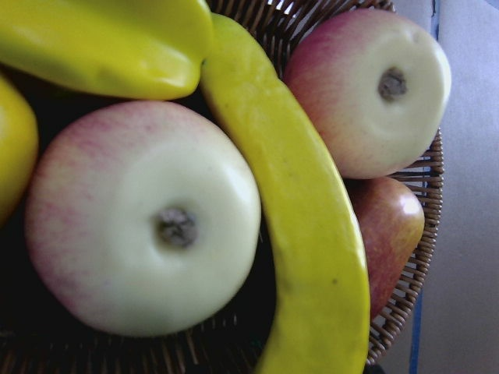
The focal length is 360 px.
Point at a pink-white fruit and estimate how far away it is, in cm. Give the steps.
Location: (143, 206)
Opposite edges: (26, 218), (260, 218)
Size in the image = 260 - 26 = 234 px
Real size ≈ 7.0 cm
Depth = focal length · real size / size in the image = 360 · 7.0 / 234 = 10.8 cm
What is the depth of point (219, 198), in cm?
11.1
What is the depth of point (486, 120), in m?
0.340
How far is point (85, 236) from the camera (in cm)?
9.6
